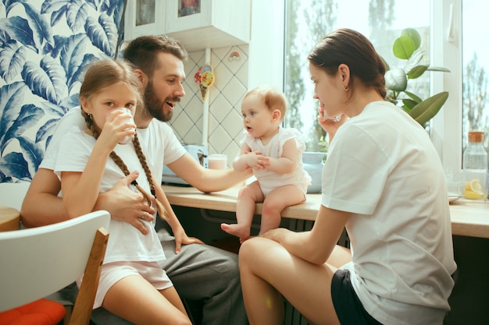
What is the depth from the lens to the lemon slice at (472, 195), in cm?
169.2
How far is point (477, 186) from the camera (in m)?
1.710
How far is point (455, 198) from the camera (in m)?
1.554
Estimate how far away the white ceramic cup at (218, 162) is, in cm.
207.8
